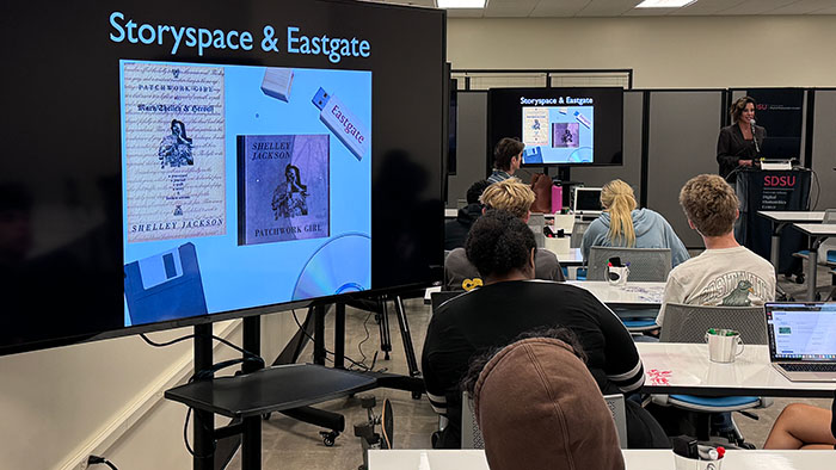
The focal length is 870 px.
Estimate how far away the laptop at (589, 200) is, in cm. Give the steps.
Edge pixels: (586, 186), (586, 217)
True span ≈ 25.5 cm
Span in pixels = 217 - 186 = 31 px
Distance from the camera = focal length × true span / span in pixels = 870 × 25.5 / 31 = 715.6 cm
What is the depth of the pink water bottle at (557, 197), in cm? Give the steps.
Edge pixels: (557, 185), (556, 212)
True span ≈ 23.0 cm
Span in pixels = √((557 - 556)² + (212 - 185)²) = 27 px
Distance from the camera = focal length × true span / span in pixels = 870 × 23.0 / 27 = 741.1 cm
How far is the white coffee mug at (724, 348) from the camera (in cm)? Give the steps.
Edge pixels: (707, 345), (743, 345)
True span ≈ 11.4 cm
Span in pixels = 743 - 707 = 36 px
Distance from the camera = focal length × true span / span in pixels = 870 × 11.4 / 36 = 275.5 cm
